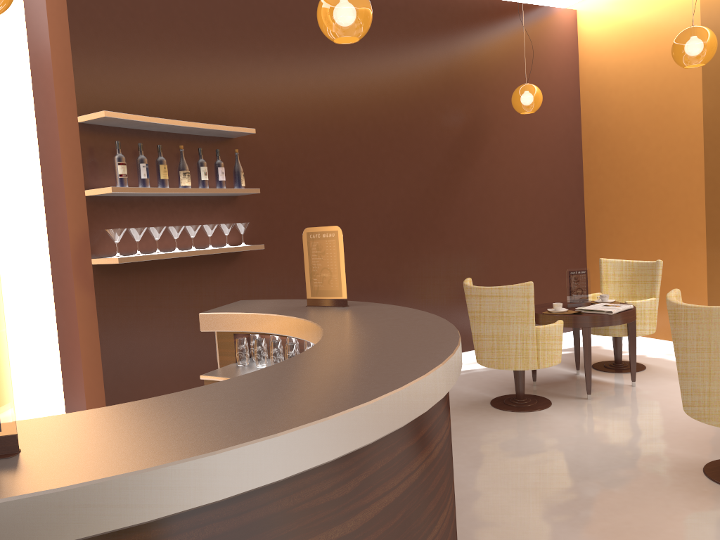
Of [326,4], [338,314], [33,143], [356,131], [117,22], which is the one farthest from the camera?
[356,131]

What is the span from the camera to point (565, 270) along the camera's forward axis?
7.23 metres

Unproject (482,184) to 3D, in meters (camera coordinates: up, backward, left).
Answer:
(0.91, -6.62, -1.30)

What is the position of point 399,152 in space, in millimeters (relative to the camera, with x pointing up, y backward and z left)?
(1140, -6034, -378)

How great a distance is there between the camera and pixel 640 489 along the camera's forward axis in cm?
335

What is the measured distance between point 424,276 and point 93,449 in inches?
203

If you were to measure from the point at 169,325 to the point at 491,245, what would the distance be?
367cm

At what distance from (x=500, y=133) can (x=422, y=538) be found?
5.60 metres

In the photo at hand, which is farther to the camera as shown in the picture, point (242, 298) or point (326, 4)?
point (242, 298)

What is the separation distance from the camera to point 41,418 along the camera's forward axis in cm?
150

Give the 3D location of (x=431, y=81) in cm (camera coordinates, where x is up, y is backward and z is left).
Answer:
(188, -624, -71)

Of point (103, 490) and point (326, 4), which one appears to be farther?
point (326, 4)

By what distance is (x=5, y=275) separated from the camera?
414cm

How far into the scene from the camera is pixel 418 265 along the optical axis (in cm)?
620

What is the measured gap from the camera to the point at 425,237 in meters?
6.25

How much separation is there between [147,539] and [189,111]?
3.81m

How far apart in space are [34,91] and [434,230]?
3.73 metres

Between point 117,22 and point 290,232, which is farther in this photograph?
point 290,232

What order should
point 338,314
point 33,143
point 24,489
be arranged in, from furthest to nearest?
point 33,143, point 338,314, point 24,489

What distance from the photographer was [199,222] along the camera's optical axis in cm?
457

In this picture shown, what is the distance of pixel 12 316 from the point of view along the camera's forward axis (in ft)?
13.7

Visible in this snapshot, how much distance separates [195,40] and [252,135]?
31.6 inches

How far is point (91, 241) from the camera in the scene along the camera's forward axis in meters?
3.85
